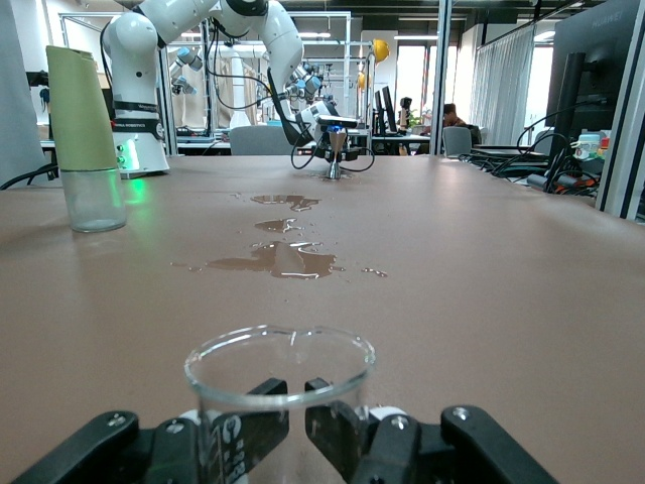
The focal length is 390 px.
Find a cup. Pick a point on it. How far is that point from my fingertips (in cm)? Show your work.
Where the fingertips would meet: at (299, 385), depth: about 16.4 cm
Cup: at (283, 412), depth: about 10.8 cm
Ahead = object depth - fingertip depth = 10.8 - 16.4 = -5.6 cm
Right of the fingertips: about -0.1 cm
Down from the fingertips: about -1.3 cm
Total distance = sqrt(ahead^2 + right^2 + down^2) = sqrt((-5.6)^2 + (-0.1)^2 + (-1.3)^2) = 5.7 cm
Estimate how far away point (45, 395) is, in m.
0.221
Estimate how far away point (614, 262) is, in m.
0.426
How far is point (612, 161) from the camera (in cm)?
59.3
